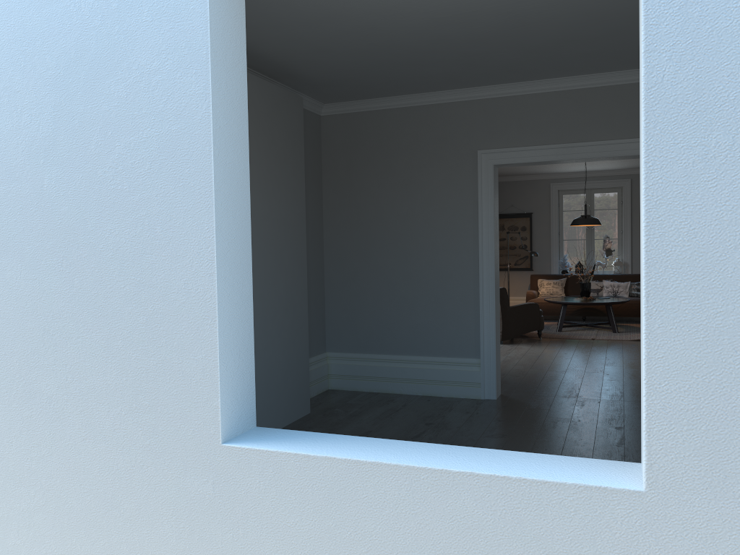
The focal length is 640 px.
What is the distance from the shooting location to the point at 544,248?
12481 millimetres

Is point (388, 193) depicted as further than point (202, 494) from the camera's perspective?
Yes

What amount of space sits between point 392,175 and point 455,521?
14.9 feet

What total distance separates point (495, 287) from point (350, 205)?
1579 mm

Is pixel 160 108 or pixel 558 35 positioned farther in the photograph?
pixel 558 35

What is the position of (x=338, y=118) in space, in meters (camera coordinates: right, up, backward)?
(-0.30, 1.48, -6.13)

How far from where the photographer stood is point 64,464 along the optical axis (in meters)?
2.18

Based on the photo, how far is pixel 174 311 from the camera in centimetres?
198

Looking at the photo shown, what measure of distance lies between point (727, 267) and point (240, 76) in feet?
4.90

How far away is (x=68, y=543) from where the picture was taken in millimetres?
2187

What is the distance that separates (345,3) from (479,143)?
2348 mm

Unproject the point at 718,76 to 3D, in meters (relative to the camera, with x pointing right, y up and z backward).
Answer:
(0.77, 0.44, -1.42)

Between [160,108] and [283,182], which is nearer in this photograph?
[160,108]

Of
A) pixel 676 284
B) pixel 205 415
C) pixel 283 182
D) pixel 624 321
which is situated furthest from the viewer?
pixel 624 321

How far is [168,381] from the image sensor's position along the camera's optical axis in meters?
2.00

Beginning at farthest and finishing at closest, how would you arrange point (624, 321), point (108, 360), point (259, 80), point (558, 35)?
point (624, 321), point (259, 80), point (558, 35), point (108, 360)

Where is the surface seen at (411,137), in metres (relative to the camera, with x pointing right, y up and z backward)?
(0.38, 1.24, -5.87)

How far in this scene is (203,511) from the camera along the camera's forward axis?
1976 millimetres

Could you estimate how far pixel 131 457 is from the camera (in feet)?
6.79

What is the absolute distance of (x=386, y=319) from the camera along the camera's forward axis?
238 inches

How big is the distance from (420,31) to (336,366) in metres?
3.29

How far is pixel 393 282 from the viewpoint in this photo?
5.99m

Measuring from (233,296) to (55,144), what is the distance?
0.81 meters
